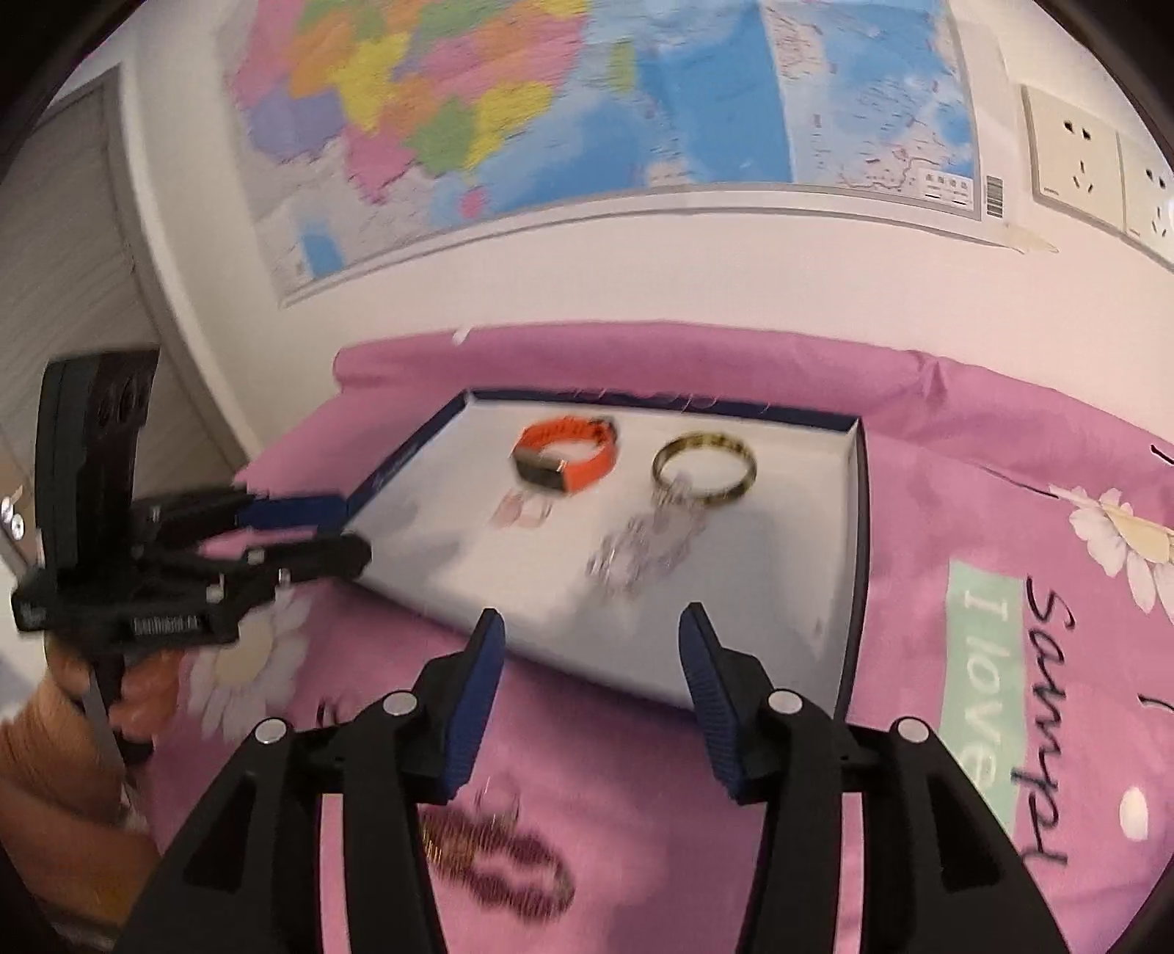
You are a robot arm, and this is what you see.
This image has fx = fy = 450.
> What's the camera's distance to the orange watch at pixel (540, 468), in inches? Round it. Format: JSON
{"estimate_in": 11}
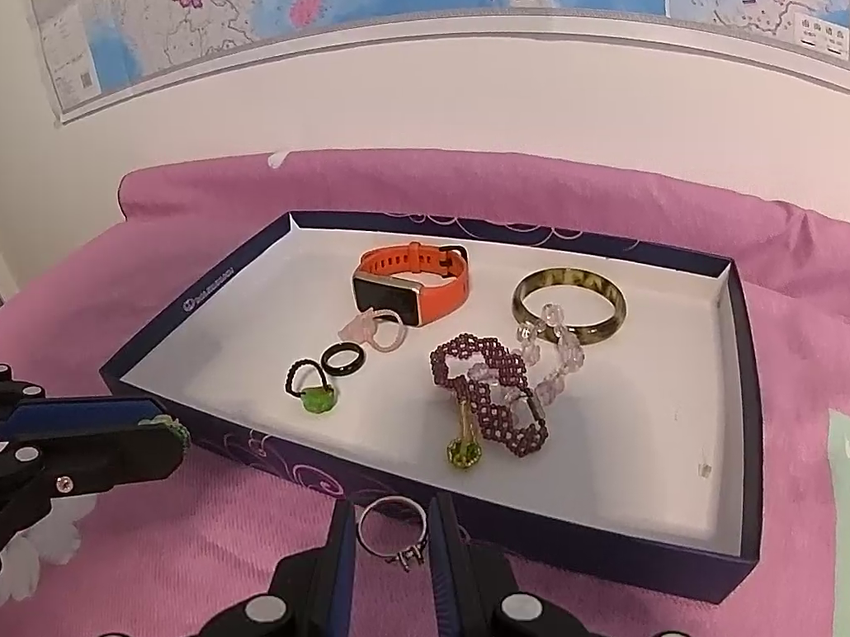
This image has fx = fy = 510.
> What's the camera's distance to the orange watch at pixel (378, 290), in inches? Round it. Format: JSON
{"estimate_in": 10}
